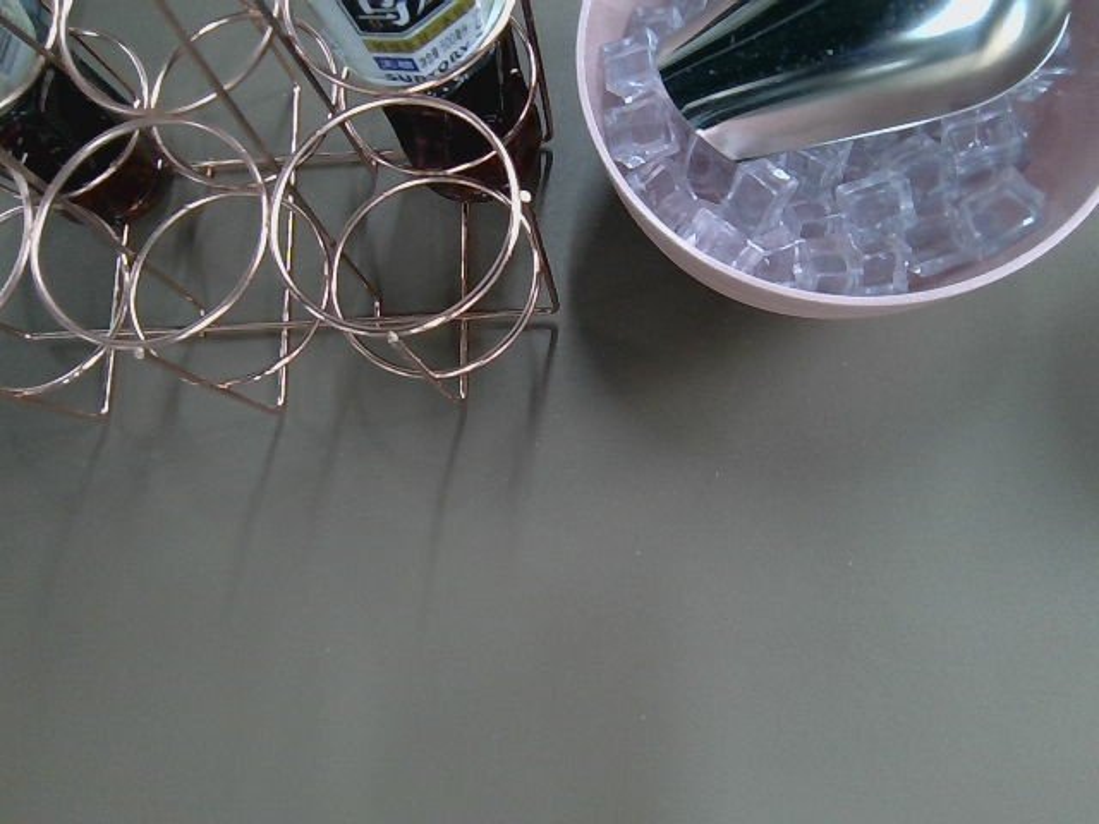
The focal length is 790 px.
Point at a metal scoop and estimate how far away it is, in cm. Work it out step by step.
Position in the image: (768, 76)
Edges: (663, 79), (1022, 79)
Apparent size = 1022 - 663 = 359 px
Actual size ≈ 12.6 cm
Distance from the camera = focal length · actual size / apparent size = 790 · 12.6 / 359 = 27.7 cm
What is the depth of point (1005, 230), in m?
0.30
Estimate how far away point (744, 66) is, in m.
0.30
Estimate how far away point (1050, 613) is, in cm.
33.4
